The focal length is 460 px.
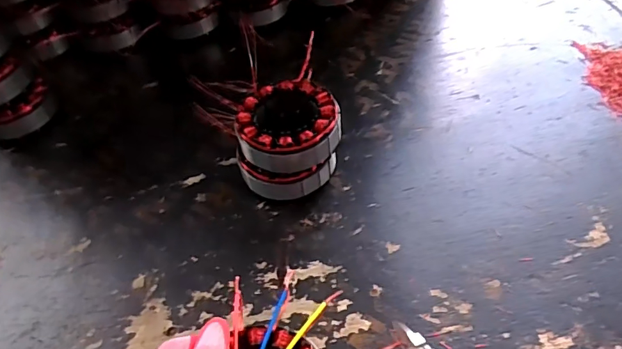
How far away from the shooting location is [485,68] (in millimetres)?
511

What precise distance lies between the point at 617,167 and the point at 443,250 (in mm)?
180

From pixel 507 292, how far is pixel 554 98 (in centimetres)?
22.8

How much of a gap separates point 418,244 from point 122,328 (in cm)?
24.2

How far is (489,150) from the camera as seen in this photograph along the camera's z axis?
0.429 m

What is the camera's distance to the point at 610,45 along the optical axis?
506 mm

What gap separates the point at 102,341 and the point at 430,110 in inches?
14.35

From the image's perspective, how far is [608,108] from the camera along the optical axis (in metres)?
0.448

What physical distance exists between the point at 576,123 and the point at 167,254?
39.8cm

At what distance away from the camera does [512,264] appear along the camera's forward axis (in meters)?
0.355

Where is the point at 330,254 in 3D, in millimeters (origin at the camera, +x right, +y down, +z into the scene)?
(16, 66, 380)

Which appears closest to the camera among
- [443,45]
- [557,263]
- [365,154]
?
[557,263]

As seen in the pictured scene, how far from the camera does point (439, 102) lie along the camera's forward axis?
48.5 centimetres

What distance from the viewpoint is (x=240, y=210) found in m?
0.416

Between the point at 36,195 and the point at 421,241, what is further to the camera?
the point at 36,195

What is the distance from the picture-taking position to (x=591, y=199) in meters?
0.389

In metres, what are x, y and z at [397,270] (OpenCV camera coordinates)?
(0.069, 0.076, 0.365)

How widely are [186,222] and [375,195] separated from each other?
0.562 feet

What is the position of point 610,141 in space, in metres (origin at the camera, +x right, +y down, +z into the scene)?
(0.276, -0.030, 0.425)

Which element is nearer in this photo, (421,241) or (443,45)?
(421,241)

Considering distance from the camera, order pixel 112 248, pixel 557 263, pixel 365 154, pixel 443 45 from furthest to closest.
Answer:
pixel 443 45
pixel 365 154
pixel 112 248
pixel 557 263

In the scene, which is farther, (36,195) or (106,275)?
(36,195)

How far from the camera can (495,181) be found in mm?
402
